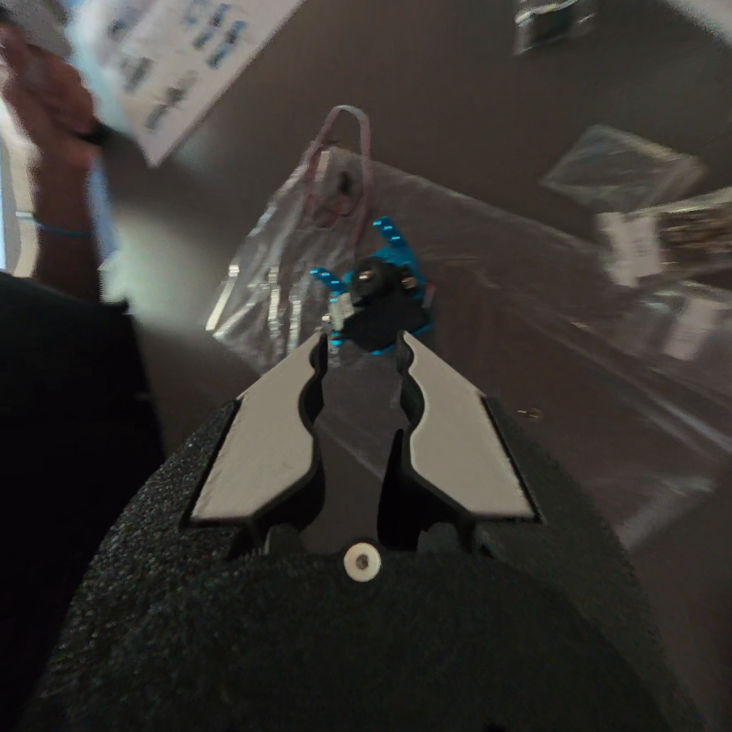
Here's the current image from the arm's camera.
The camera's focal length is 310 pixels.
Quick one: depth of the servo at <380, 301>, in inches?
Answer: 6.1 in.
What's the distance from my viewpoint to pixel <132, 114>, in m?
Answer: 0.356 m.
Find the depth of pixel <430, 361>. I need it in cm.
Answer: 11.0 cm.
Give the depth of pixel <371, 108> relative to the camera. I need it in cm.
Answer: 23.3 cm.
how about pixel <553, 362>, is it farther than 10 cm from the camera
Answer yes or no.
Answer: Yes.
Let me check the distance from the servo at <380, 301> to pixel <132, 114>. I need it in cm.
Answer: 42.9 cm.
